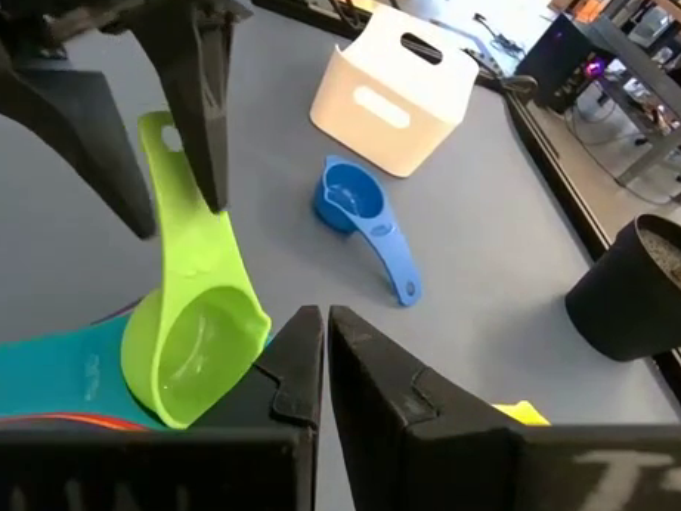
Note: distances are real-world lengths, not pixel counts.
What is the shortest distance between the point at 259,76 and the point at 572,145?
3.30m

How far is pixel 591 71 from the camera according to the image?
3.41 metres

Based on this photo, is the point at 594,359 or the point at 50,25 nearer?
the point at 50,25

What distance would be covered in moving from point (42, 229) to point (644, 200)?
3677 mm

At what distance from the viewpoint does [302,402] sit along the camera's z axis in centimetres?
6.5

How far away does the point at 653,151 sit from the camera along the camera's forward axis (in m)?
3.12

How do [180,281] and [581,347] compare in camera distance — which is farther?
[581,347]

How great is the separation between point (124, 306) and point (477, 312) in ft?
0.94

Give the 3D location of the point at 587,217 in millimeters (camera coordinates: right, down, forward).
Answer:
(291, -45, 606)

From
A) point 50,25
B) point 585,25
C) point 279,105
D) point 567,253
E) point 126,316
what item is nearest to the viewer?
point 50,25

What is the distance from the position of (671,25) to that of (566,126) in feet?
2.73

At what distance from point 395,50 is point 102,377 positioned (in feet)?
1.60

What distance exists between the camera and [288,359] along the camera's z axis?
0.08m

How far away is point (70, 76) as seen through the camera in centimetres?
17.4

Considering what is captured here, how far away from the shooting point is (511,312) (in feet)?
1.47

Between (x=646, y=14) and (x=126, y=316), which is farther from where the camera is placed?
(x=646, y=14)

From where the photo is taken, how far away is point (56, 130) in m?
0.16

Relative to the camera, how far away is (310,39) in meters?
0.61

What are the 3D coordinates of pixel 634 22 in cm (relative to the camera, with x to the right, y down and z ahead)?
(204.8, -163.2, 359.3)

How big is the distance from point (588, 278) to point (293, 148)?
302 millimetres

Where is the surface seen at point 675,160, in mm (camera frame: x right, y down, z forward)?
(2224, -636, 3457)

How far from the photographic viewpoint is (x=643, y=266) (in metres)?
0.42

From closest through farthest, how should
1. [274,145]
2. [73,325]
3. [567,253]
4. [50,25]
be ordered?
[50,25] < [73,325] < [274,145] < [567,253]
